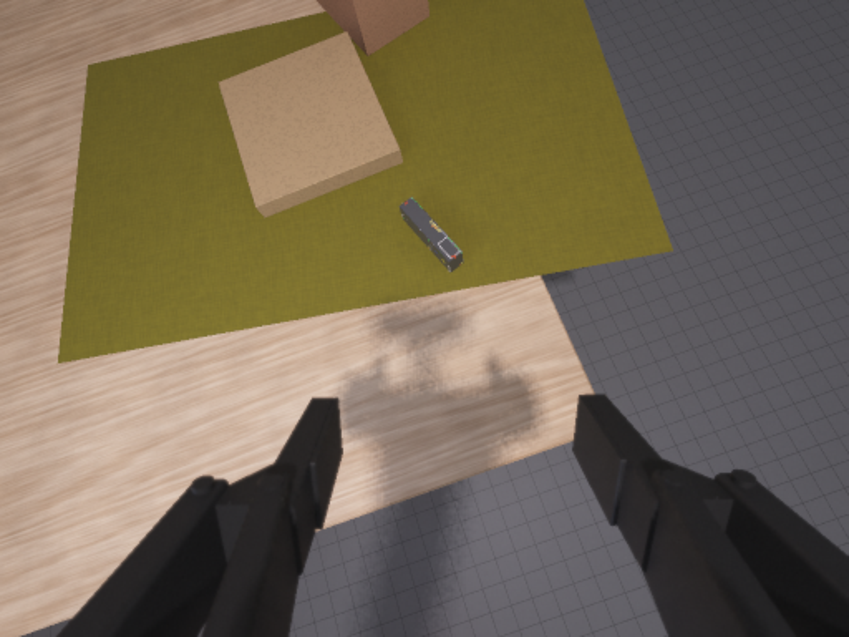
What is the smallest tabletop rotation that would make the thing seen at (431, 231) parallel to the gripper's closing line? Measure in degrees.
~53°
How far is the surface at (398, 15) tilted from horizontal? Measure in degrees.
~90°
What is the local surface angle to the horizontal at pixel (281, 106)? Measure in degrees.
~0°
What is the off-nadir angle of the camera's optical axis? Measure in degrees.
~18°
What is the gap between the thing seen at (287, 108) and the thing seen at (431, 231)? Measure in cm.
~6.2 cm
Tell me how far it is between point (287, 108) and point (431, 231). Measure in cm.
~23.4 cm
